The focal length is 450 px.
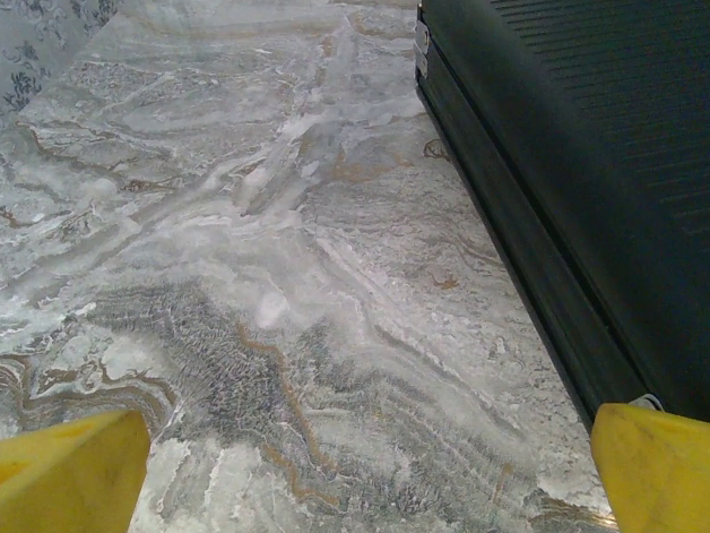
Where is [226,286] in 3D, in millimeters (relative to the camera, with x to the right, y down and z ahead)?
(-50, 8, 174)

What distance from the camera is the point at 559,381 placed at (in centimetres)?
14.4

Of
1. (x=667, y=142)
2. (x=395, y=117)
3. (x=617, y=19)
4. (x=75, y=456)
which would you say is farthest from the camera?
(x=395, y=117)

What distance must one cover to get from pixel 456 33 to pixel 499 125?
46 millimetres

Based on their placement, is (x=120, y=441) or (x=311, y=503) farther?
(x=311, y=503)

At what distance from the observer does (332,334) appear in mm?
159

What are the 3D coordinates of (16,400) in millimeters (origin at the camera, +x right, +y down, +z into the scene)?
(-117, 46, 153)

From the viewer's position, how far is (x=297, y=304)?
16.7 centimetres

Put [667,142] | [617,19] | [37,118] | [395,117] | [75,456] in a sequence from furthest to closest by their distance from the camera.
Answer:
[37,118]
[395,117]
[617,19]
[667,142]
[75,456]

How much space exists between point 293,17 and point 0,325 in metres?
0.247

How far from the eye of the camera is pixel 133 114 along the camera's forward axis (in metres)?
0.245

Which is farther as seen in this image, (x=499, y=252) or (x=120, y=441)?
(x=499, y=252)

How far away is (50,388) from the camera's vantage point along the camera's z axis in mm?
155

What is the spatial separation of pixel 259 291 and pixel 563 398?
4.46 inches

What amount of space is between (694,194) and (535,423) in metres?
0.078

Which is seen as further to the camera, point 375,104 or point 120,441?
point 375,104

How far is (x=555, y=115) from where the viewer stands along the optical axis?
12.3 cm

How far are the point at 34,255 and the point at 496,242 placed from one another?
192 millimetres

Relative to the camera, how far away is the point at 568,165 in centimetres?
11.6

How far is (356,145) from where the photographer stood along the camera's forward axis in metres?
0.218

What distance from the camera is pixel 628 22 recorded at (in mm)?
147

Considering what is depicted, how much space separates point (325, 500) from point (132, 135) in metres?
0.205

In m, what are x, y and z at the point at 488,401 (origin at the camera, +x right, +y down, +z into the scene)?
(0.043, 0.043, 0.142)
